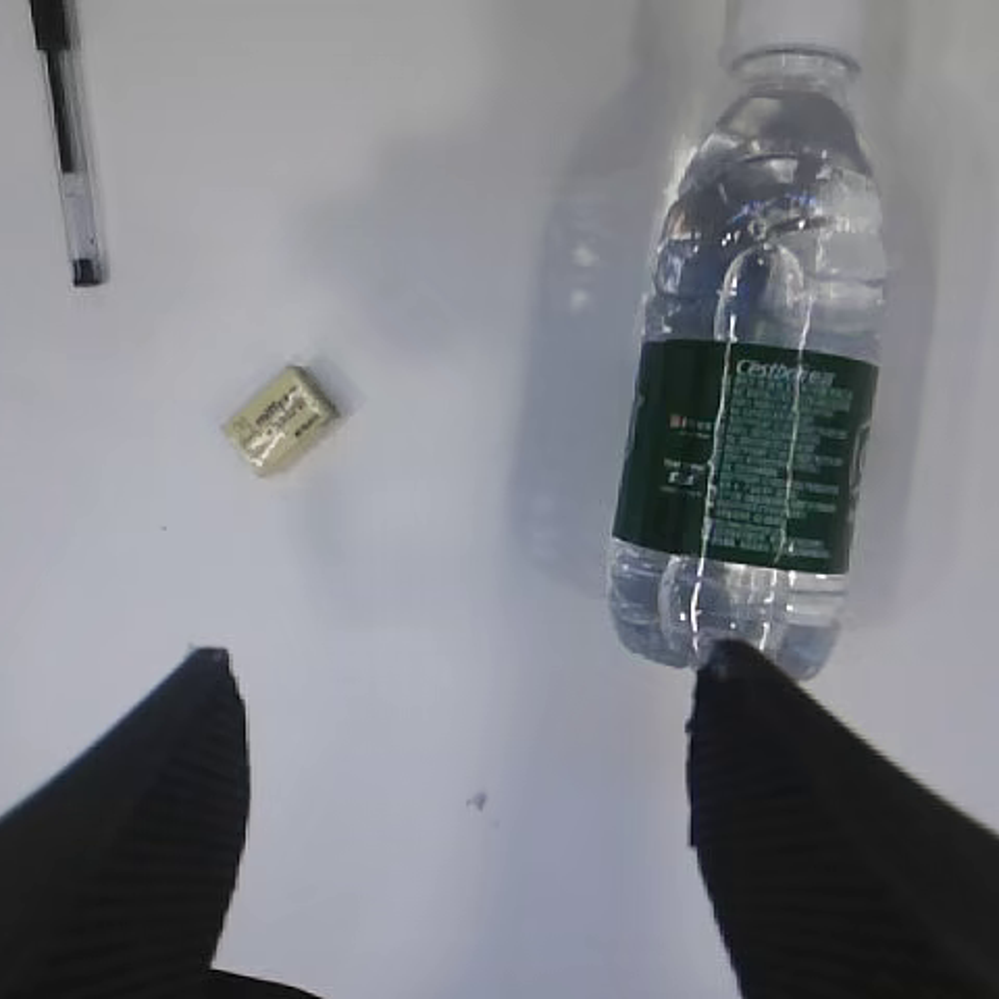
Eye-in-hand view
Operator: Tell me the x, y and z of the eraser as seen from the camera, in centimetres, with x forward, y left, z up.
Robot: (32.6, 6.0, 1.2)
